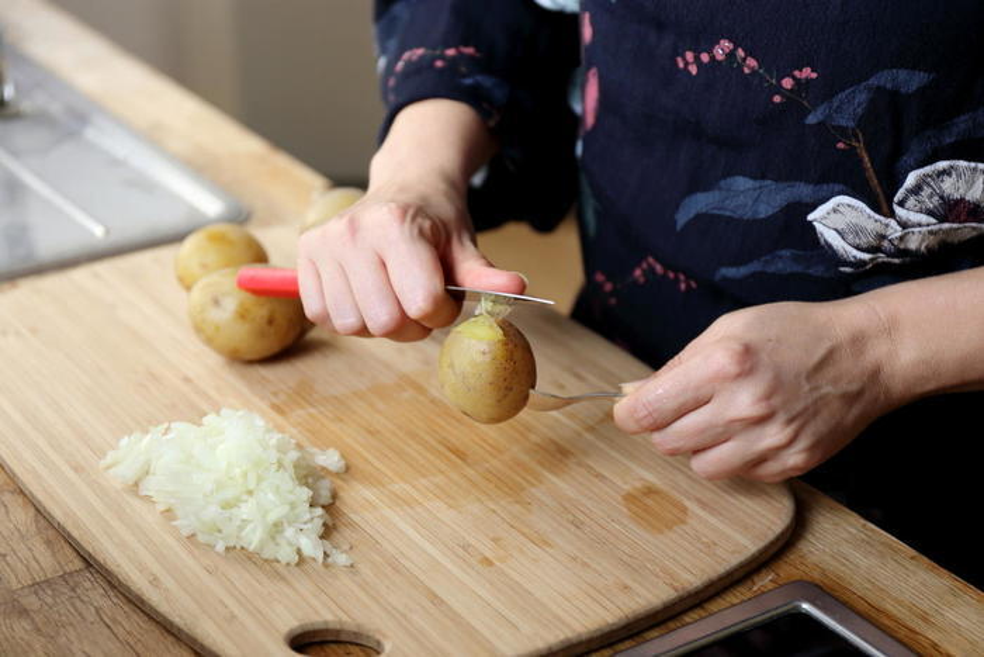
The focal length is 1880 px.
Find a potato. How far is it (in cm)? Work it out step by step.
Pixel: (243, 318)
Opposite edges: (189, 300), (300, 336)
Size in pixels = √((300 − 189)² + (336 − 300)²) = 117 px
Actual size ≈ 6.0 cm
Distance from the camera = focal length × actual size / size in pixels = 1880 × 6.0 / 117 = 96.4 cm
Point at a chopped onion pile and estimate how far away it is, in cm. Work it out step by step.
Pixel: (234, 484)
Opposite edges: (121, 445), (349, 557)
Size in pixels = √((349 − 121)² + (557 − 445)²) = 254 px
Actual size ≈ 11.5 cm
Distance from the camera = focal length × actual size / size in pixels = 1880 × 11.5 / 254 = 85.1 cm
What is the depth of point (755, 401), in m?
0.850
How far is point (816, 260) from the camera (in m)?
0.931
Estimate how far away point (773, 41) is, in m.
0.904
